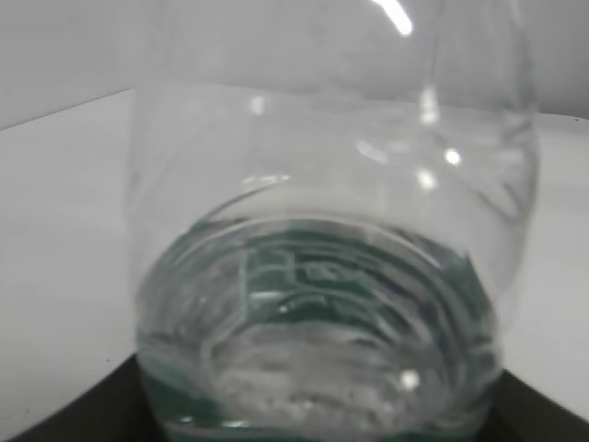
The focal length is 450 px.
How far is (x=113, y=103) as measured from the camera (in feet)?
1.616

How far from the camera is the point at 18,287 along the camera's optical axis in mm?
212

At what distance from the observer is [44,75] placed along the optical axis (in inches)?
17.92

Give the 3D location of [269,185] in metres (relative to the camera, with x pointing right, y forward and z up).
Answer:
(-0.018, 0.326, 0.015)

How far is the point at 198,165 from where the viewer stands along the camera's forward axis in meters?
0.351

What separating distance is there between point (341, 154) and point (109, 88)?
316 millimetres

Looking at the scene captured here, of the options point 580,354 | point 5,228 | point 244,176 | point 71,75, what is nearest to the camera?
point 580,354

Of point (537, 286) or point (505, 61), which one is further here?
point (505, 61)

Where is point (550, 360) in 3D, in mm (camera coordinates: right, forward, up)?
(107, 190, -64)

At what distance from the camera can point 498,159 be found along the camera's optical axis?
386mm

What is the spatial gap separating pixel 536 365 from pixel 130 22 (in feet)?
1.794

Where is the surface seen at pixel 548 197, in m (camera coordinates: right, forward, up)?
(0.186, 0.334, 0.006)

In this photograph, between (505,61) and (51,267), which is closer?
(51,267)

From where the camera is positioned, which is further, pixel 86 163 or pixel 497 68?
pixel 497 68

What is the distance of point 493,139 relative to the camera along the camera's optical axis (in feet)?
1.400

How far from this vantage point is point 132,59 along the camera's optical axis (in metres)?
0.563

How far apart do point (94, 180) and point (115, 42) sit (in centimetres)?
28.2

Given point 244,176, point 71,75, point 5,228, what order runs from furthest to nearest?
point 71,75 → point 244,176 → point 5,228

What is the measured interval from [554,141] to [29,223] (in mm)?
458

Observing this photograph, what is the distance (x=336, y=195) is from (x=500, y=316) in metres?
0.135

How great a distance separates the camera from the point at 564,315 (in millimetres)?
217

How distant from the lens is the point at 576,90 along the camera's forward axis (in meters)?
0.519
